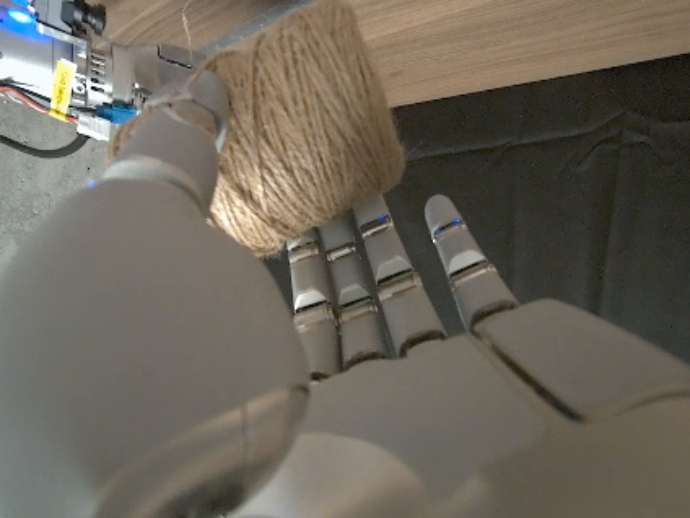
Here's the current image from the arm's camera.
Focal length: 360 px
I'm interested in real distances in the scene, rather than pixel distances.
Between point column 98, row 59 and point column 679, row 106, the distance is 563 mm.
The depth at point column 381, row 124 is 123 mm.
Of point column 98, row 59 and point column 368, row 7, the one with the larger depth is point column 368, row 7.
